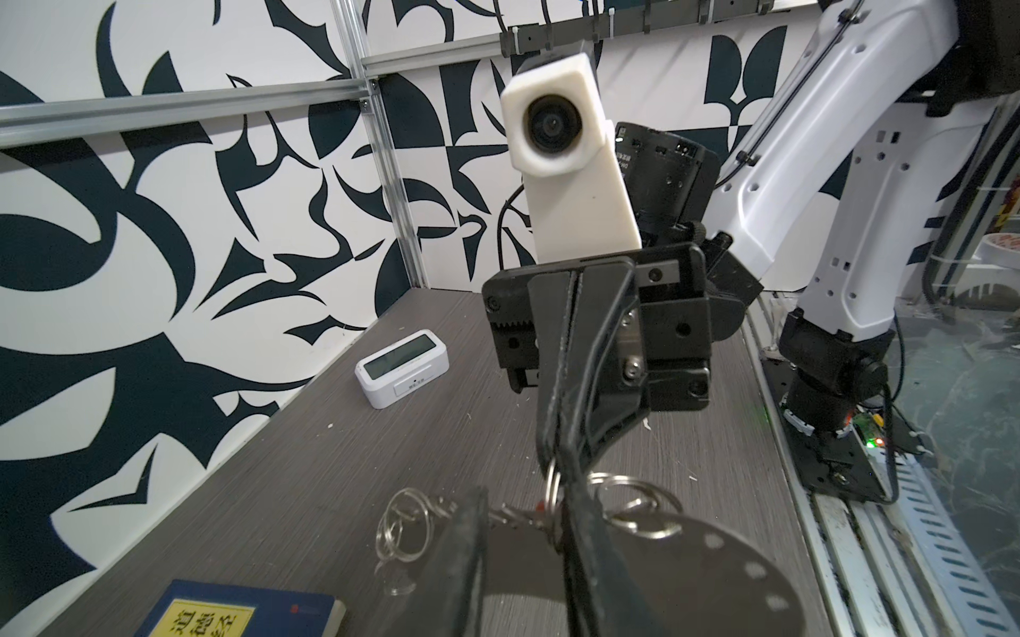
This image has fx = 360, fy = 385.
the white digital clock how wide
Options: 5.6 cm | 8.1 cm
8.1 cm
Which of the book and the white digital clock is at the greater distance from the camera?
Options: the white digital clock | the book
the white digital clock
